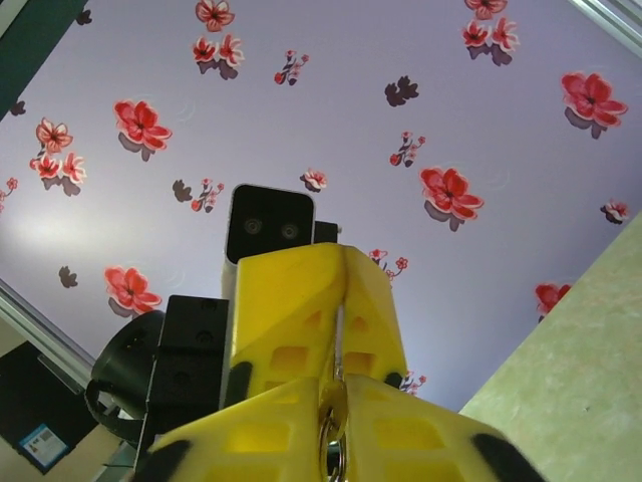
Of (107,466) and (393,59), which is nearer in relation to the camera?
(393,59)

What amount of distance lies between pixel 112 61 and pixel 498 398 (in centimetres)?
84.3

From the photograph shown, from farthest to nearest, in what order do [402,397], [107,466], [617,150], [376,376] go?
[107,466], [617,150], [376,376], [402,397]

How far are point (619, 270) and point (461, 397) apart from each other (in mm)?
320

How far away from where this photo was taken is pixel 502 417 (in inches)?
20.20

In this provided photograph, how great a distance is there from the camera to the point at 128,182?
27.64 inches

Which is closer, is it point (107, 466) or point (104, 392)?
point (104, 392)

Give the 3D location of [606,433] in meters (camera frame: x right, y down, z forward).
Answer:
(0.272, 0.185, 0.373)

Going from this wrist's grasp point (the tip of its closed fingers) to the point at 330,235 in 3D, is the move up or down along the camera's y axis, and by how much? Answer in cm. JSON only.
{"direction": "up", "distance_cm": 4.0}

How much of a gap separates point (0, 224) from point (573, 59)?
3.460 ft

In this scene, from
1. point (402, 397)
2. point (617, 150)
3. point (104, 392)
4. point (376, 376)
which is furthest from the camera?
point (617, 150)

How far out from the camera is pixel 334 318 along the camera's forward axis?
0.316 feet

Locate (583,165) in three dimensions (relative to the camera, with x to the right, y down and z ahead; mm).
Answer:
(435, -128, 648)

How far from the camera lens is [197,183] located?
69.5cm

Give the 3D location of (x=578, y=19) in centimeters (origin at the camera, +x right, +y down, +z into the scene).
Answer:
(42.1, -36.7, 63.9)

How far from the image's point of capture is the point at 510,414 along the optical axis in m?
0.505

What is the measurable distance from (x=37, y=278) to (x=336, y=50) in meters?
0.682

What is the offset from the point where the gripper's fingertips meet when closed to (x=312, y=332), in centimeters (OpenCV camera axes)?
(-0.5, -1.4, 0.4)

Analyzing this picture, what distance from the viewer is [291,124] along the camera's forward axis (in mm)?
680

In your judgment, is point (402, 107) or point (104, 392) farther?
point (402, 107)

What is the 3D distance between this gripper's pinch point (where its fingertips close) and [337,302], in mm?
22

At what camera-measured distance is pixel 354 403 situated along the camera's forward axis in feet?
0.246

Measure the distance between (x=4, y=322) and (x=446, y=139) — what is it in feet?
2.880

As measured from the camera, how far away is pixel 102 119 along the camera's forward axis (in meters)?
0.702

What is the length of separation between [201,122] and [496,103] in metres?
0.510

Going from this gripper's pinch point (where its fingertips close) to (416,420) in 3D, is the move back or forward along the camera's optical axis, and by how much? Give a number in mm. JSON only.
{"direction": "back", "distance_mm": 22}

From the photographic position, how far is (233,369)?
9.8cm
